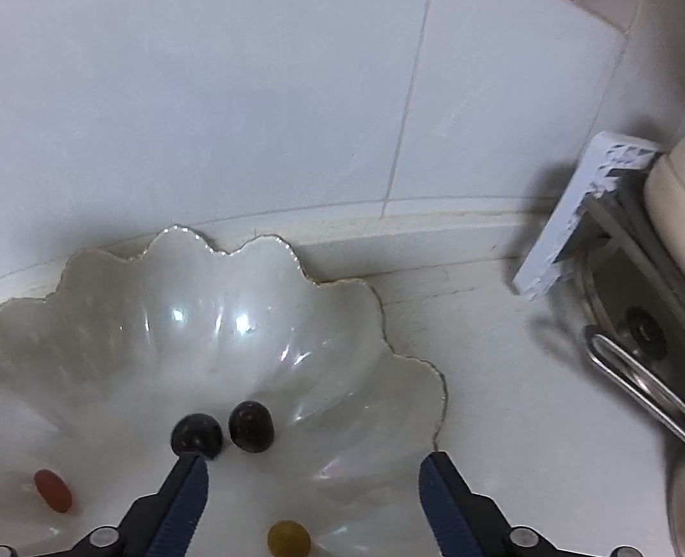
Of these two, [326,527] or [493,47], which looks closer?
[326,527]

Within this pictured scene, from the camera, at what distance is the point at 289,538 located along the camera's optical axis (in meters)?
0.163

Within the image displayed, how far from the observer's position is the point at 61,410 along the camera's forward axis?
0.195 meters

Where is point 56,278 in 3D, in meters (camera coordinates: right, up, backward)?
(-0.198, 0.009, -0.225)

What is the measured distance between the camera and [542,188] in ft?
1.083

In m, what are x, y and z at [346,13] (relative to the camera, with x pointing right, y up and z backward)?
(0.005, 0.143, -0.178)

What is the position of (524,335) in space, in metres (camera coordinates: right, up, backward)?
(0.153, -0.043, -0.305)

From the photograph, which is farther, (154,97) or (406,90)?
(406,90)

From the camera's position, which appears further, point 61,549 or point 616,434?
point 616,434

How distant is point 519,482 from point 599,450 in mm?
87

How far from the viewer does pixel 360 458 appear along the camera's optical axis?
19.2 centimetres

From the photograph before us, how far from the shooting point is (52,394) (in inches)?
7.64

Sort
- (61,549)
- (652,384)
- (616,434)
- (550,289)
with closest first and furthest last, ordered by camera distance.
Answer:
(61,549) < (652,384) < (616,434) < (550,289)

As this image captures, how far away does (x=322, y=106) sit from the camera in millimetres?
219

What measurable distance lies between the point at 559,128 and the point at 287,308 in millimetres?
264

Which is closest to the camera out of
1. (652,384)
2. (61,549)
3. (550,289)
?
(61,549)

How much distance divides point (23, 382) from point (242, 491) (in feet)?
0.512

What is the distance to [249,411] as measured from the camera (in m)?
0.200

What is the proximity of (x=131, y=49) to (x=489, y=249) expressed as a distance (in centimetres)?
31.8

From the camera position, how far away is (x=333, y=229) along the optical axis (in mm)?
284

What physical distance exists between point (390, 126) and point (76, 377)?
0.258 meters

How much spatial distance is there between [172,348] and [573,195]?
287mm

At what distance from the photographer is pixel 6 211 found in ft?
0.583
